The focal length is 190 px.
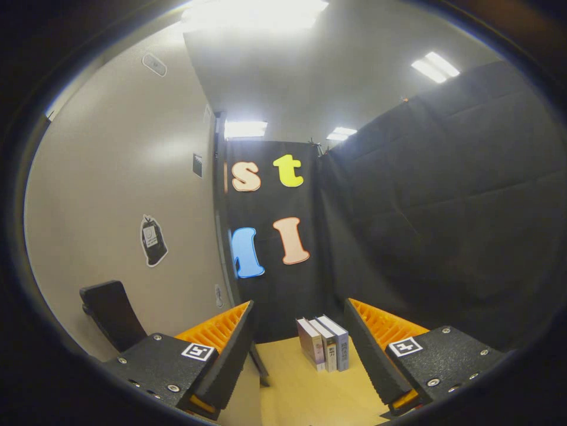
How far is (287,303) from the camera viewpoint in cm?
105.3

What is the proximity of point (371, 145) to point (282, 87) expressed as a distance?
1661mm

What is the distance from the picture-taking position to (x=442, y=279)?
0.537 meters

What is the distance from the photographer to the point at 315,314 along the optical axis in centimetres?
107.8

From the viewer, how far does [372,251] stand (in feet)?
3.162

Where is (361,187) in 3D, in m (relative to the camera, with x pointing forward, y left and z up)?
(1.068, -0.454, 0.178)

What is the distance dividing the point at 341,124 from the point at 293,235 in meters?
2.472

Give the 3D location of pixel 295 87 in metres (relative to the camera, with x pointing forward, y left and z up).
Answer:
(1.865, -0.092, 1.743)

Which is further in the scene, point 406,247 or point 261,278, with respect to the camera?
point 261,278

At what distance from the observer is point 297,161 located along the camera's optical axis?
1.489 meters

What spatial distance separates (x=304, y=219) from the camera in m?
1.301

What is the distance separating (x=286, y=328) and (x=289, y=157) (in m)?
1.401

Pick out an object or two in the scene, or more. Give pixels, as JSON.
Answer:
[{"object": "pale wooden desk", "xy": [296, 391]}, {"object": "plain beige wall", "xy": [113, 178]}]

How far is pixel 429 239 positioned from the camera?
0.627 meters

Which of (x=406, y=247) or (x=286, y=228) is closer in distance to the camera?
(x=406, y=247)

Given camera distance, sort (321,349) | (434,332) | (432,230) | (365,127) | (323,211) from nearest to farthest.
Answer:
(434,332) → (321,349) → (432,230) → (365,127) → (323,211)

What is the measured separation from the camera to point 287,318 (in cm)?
102.0

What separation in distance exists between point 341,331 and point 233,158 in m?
1.275
